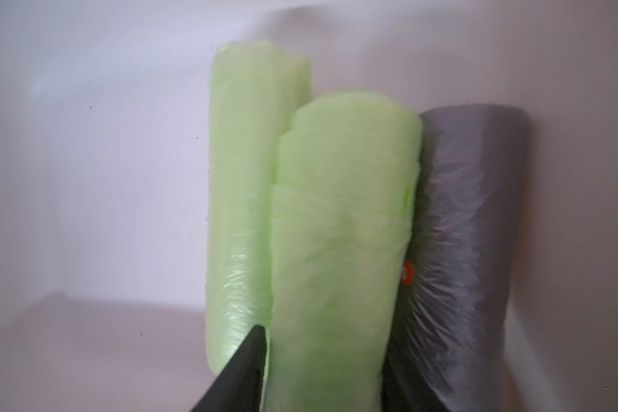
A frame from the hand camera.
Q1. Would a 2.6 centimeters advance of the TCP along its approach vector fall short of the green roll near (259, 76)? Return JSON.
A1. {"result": true}

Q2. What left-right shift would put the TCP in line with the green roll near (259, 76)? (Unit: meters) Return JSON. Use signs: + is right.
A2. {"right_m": -0.022}

